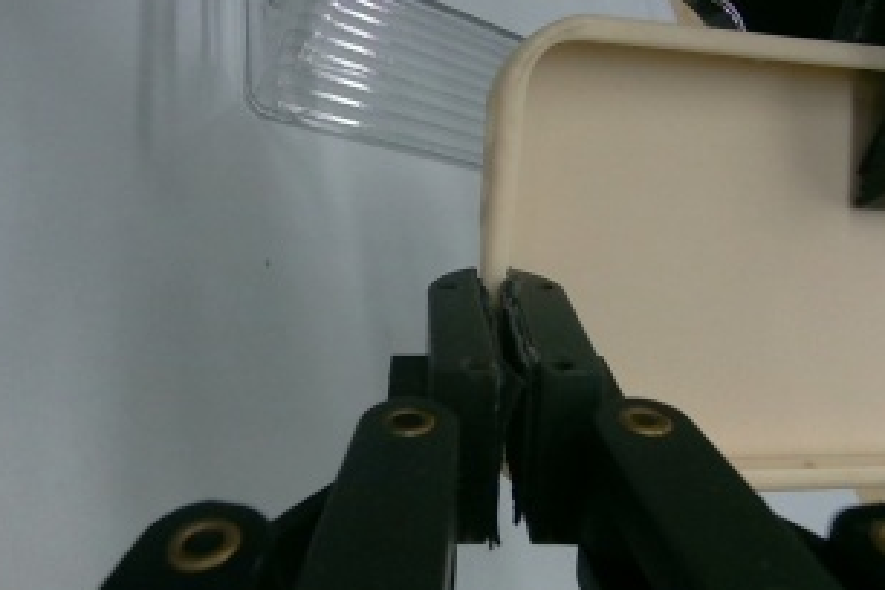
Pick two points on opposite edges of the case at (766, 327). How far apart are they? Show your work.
True span ~ 8.3 cm
Edges: (766, 39), (766, 487)
Span in the image = 487 - 39 = 448 px
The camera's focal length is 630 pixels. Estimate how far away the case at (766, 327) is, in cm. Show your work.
Distance from the camera = focal length * true span / span in the image = 630 * 8.3 / 448 = 11.7 cm
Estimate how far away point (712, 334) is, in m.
0.124
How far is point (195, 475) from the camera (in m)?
0.173
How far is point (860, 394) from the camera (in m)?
0.133
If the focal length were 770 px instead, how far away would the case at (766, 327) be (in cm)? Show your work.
Distance from the camera = focal length * true span / span in the image = 770 * 8.3 / 448 = 14.3 cm
